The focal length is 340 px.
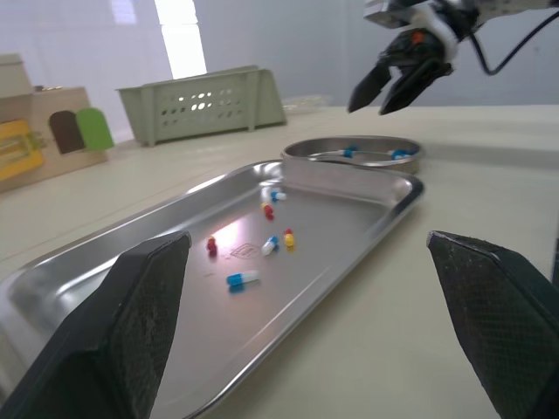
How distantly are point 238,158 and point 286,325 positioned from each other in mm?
393

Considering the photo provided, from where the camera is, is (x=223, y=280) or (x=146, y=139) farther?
(x=146, y=139)

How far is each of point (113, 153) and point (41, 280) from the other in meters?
0.490

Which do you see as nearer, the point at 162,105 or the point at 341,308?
the point at 341,308

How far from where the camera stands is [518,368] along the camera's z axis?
66 millimetres

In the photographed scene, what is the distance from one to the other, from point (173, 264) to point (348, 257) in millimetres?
139

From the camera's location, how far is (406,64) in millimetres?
389

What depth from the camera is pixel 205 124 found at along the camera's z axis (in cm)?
68.8

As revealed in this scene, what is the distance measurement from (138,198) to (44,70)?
62.5 cm

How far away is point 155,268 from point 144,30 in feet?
3.610

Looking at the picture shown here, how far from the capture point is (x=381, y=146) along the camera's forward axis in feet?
1.420

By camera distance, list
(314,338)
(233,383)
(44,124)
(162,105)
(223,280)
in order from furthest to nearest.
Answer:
1. (162,105)
2. (44,124)
3. (223,280)
4. (314,338)
5. (233,383)

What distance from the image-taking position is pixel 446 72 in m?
0.383

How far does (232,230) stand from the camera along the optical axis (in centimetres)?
31.7

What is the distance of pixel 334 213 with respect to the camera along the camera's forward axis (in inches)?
12.63

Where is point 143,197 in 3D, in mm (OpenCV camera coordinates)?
(-172, -16, 413)

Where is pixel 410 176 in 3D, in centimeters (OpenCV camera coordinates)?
(11.3, -3.1, 31.1)

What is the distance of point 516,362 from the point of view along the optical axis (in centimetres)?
6.6

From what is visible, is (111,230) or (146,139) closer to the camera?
(111,230)

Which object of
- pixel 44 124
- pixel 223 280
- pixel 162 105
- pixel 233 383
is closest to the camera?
pixel 233 383

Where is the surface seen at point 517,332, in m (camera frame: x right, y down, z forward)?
(0.045, 0.023, 0.066)

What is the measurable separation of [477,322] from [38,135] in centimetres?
64.9

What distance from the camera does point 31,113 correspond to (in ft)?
1.707
